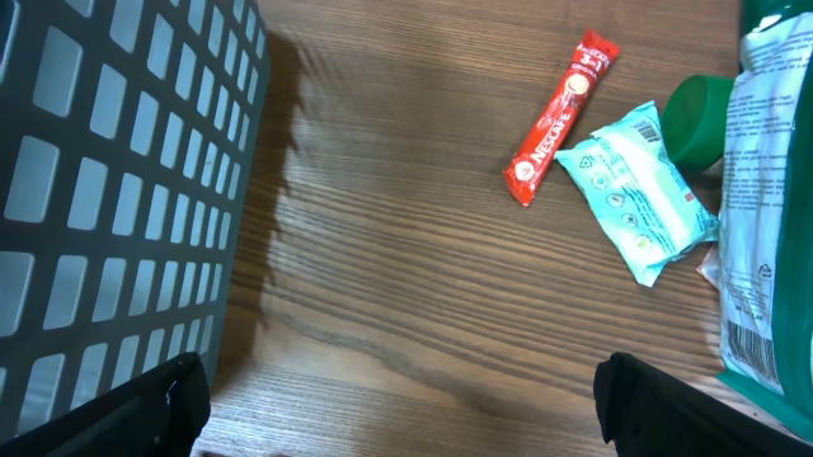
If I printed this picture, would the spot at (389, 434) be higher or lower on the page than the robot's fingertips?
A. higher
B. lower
B
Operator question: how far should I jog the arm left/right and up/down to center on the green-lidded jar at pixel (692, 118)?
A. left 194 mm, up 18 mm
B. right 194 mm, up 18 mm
B
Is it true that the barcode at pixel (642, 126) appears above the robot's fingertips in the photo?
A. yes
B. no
A
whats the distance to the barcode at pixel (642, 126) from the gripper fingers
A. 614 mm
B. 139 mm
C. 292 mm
C
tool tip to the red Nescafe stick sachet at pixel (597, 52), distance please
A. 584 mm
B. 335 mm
B
